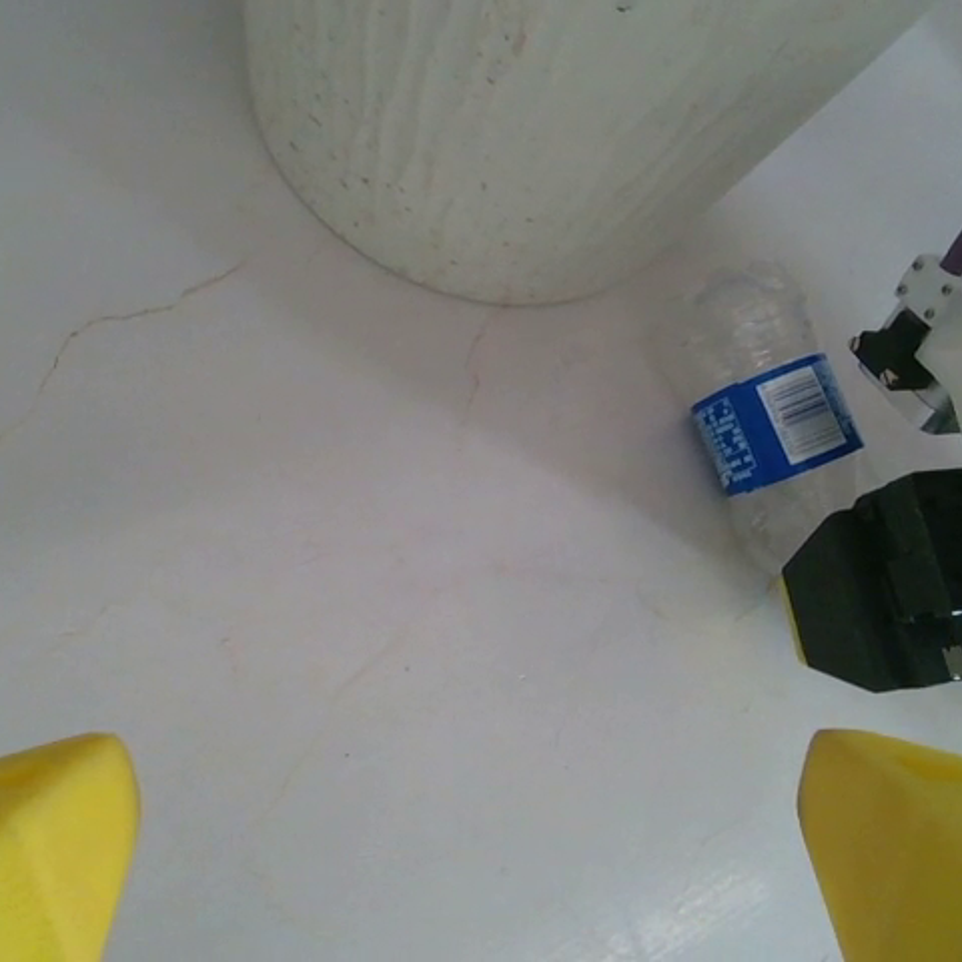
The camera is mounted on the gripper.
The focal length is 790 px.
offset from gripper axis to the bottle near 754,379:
11.3 centimetres right, 2.5 centimetres down
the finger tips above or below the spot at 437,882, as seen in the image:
above
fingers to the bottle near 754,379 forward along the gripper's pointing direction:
22.2 centimetres
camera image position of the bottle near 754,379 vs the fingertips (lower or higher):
higher
